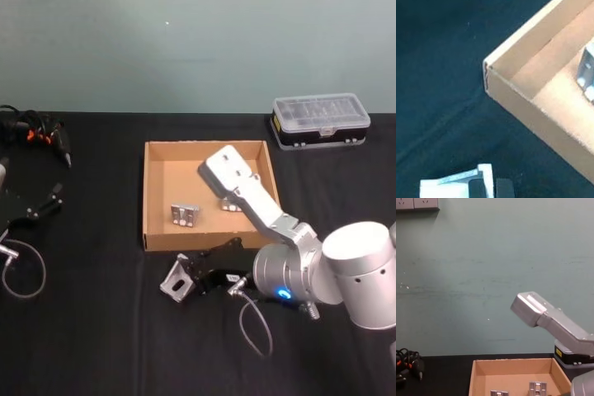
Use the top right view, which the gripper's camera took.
Looking through the camera, the spot at [465, 24] is about 27.6cm away.
The camera sees the spot at [473, 21] at a depth of 27.7cm.
In this photo, of the spot at [593, 35] and the spot at [494, 143], the more distant one is the spot at [593, 35].
The segment joining the spot at [494, 143] and the spot at [465, 24] has a length of 10.2cm.
The direct distance between the spot at [473, 21] and the spot at [553, 41] works out to 6.5cm.
